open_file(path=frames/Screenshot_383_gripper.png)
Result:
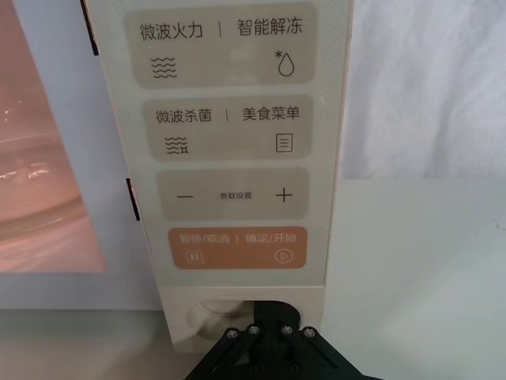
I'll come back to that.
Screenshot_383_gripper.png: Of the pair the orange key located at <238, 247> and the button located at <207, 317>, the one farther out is the button.
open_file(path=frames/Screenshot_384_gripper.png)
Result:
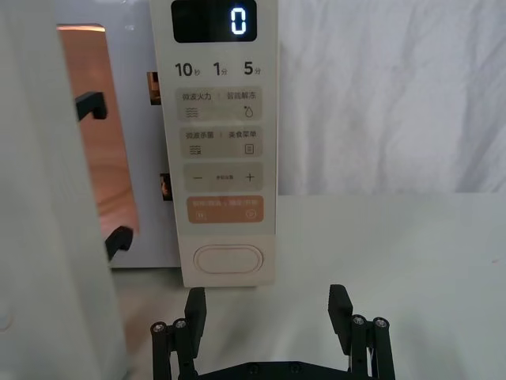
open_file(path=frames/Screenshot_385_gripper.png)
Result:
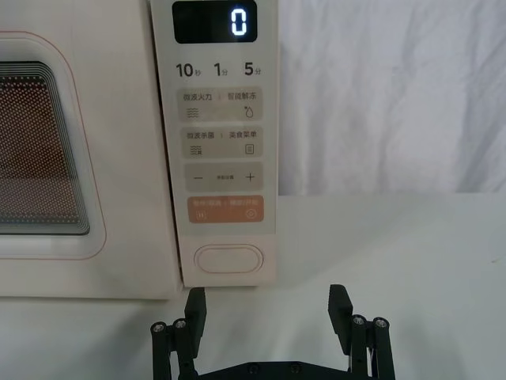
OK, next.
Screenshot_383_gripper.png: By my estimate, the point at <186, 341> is 17.0 centimeters from the camera.
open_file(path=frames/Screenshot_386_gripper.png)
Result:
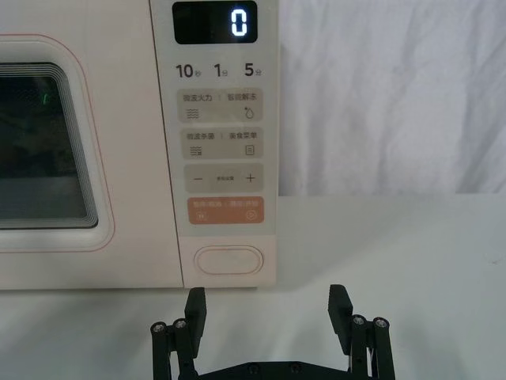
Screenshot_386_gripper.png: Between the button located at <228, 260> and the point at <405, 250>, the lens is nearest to the button located at <228, 260>.
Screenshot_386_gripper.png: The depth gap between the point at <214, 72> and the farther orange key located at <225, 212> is 3.8 centimeters.
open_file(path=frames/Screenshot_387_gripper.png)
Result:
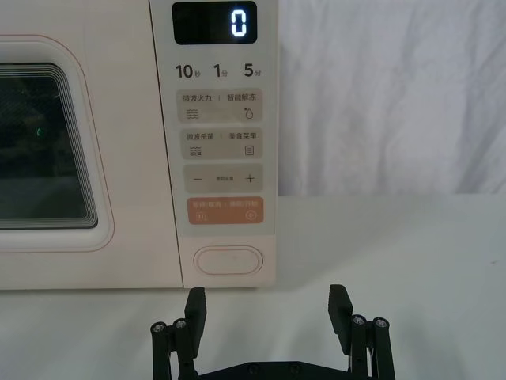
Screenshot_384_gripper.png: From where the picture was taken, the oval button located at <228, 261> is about 26.2 centimeters away.
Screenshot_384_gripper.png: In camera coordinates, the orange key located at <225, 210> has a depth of 24.4 centimeters.
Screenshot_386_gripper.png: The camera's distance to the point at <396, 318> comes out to 25.7 centimeters.
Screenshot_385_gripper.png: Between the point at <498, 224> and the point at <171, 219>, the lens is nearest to the point at <171, 219>.
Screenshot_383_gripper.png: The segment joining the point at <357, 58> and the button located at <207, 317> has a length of 35.4 centimeters.
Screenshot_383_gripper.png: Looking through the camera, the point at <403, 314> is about 20.6 centimeters away.
